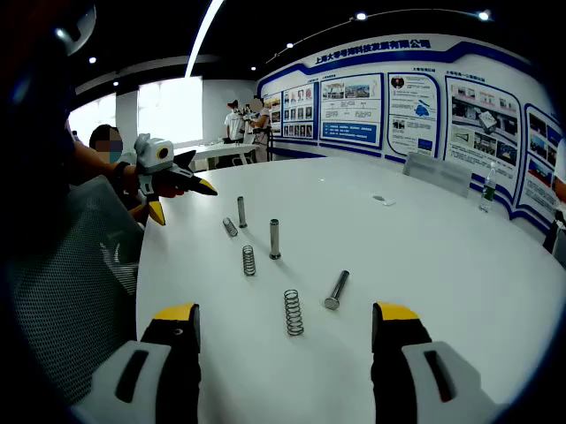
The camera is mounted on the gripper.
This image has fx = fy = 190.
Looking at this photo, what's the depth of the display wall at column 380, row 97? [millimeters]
Approximately 1708 mm
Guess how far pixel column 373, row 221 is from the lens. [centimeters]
Approximately 37.0 cm
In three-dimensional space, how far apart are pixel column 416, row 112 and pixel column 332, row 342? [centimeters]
Approximately 225.2 cm
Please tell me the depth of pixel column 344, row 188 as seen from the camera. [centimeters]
Approximately 57.3 cm
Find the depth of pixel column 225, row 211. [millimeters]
Approximately 408 mm
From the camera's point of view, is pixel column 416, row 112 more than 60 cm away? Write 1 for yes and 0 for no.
1
